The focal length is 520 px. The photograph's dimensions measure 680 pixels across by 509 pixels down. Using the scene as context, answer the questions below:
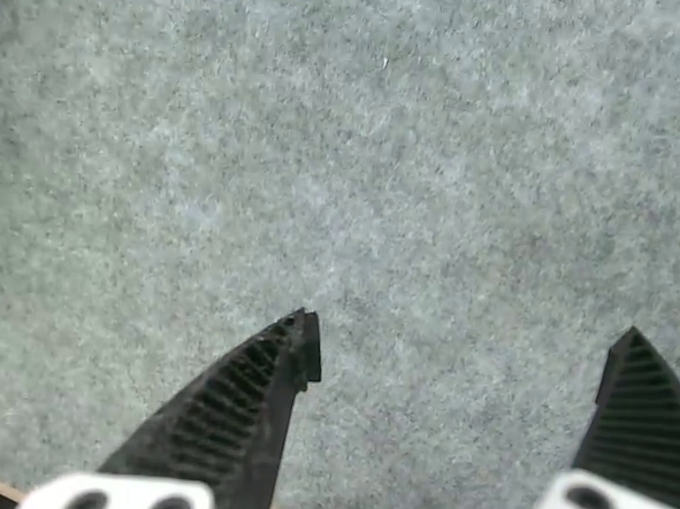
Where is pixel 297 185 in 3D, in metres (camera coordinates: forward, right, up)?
(0.209, -0.017, 0.028)

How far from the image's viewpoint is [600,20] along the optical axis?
7.48 inches

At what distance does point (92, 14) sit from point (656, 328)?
26.1 centimetres

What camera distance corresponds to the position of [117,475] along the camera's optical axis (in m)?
0.080

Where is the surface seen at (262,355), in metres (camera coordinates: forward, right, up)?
(0.114, -0.017, -0.022)

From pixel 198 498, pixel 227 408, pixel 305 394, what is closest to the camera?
pixel 198 498

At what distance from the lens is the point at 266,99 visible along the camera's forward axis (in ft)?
0.656

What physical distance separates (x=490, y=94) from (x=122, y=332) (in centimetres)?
18.2

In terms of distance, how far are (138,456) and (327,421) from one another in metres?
0.166

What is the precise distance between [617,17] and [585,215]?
75 millimetres

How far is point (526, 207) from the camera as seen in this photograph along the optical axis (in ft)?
0.692

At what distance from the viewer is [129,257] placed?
8.65 inches

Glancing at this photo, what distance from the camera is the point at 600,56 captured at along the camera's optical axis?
0.636ft

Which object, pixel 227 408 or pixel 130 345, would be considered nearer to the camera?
pixel 227 408

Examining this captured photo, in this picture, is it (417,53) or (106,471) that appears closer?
(106,471)

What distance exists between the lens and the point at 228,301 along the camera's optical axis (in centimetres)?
22.4

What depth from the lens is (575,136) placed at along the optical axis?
0.202 metres

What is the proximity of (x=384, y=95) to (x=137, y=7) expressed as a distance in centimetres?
9.7

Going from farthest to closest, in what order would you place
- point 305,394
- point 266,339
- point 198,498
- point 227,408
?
point 305,394 > point 266,339 > point 227,408 > point 198,498

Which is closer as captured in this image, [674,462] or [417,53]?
[674,462]

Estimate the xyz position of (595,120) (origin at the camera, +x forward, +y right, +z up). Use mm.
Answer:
(201, 99, 52)

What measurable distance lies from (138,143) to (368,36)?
98 mm

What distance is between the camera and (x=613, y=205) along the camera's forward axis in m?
0.210
